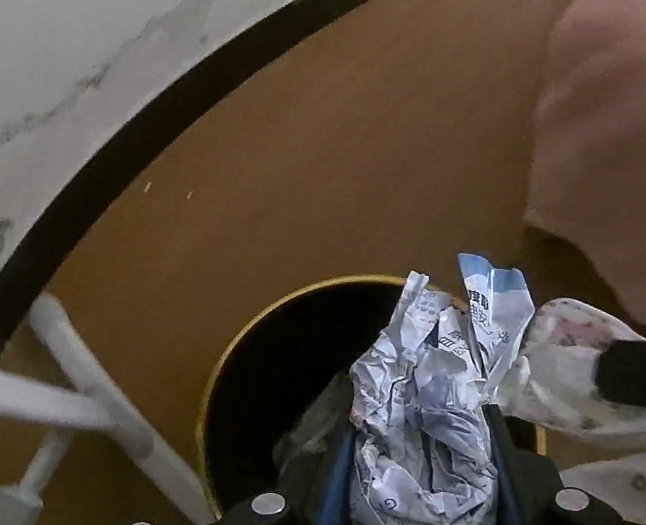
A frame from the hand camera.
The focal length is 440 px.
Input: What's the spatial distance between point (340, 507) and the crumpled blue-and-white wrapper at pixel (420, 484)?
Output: 2.1 centimetres or so.
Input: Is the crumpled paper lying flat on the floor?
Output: No, it is held up between the gripper's jaws.
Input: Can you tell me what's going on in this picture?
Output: A gripper is holding a wad of crumpled printed paper over a dark bin with a gold-coloured rim, on a brown floor near some white legs.
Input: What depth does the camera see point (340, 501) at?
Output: It's about 8.9 centimetres away.
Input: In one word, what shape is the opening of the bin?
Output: Round
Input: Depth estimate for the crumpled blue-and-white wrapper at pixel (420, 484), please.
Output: The crumpled blue-and-white wrapper at pixel (420, 484) sits about 9.3 centimetres away.
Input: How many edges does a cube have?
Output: Twelve edges
